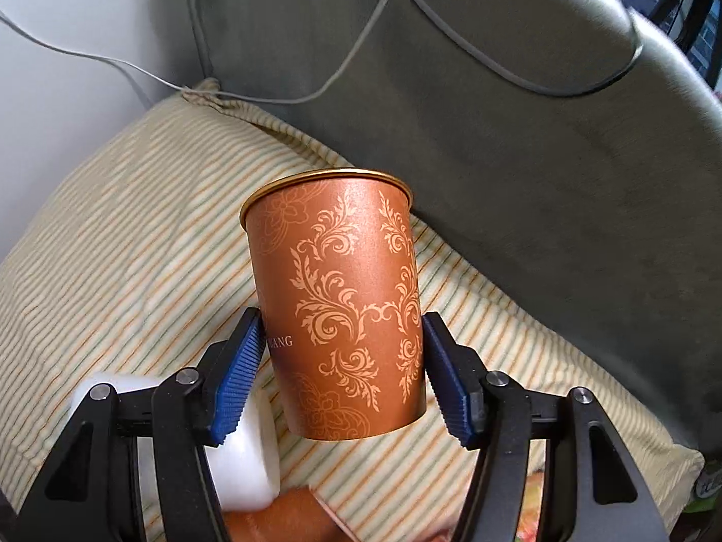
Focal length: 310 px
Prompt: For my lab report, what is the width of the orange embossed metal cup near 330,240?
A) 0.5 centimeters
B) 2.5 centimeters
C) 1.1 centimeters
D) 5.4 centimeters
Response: D

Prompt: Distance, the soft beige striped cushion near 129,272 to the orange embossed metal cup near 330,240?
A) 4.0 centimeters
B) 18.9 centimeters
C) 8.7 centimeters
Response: B

